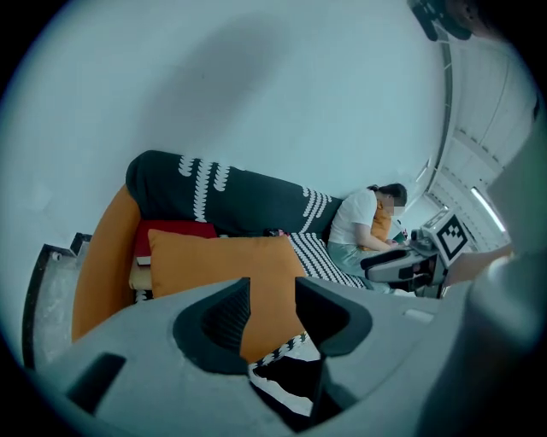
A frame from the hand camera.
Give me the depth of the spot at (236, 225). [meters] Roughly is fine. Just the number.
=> 0.59
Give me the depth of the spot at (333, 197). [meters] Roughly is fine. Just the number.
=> 0.90
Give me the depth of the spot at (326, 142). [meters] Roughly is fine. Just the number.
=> 0.58
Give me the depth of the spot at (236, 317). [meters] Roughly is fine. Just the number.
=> 0.08
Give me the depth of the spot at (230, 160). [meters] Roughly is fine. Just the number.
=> 0.47
